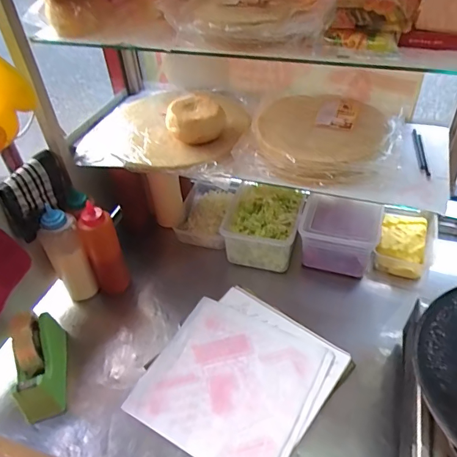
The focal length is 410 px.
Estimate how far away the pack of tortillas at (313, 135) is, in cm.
70.3
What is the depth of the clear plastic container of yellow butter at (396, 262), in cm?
85.7
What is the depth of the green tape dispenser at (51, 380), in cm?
66.4
